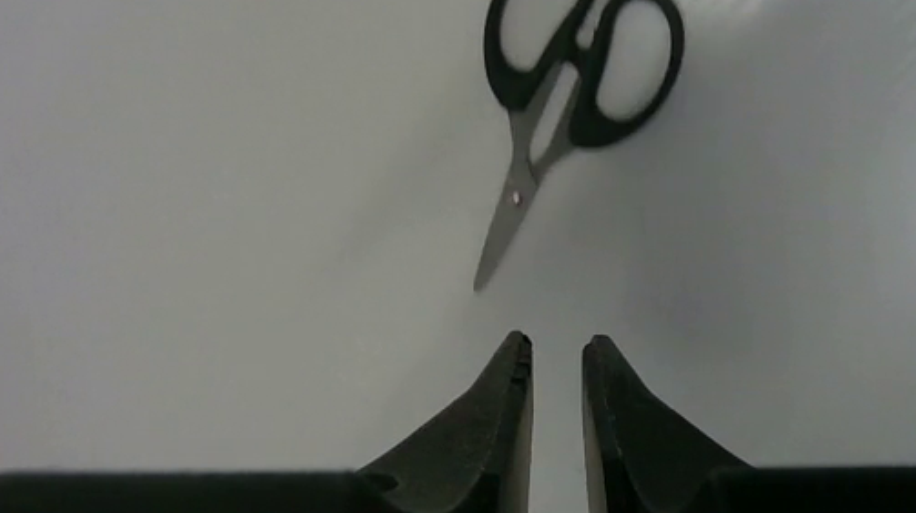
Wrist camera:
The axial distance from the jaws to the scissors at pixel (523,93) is ten centimetres.
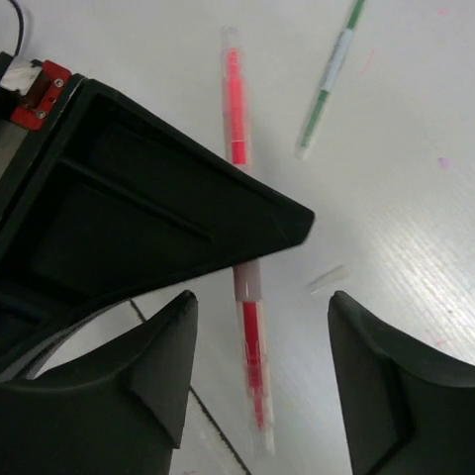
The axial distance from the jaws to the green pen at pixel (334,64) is twenty-one centimetres.
